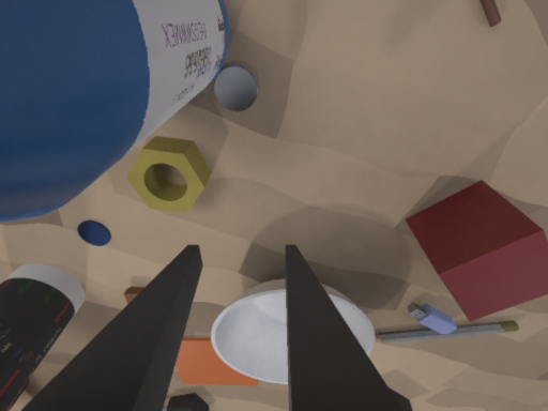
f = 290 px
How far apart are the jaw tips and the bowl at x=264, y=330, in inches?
6.1
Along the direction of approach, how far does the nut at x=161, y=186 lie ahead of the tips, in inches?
2.1
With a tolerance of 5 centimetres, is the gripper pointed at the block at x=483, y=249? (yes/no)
No
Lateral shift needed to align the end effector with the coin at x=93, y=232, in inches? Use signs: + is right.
-4.6
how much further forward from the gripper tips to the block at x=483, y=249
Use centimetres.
1.3
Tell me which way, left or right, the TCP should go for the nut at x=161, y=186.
left
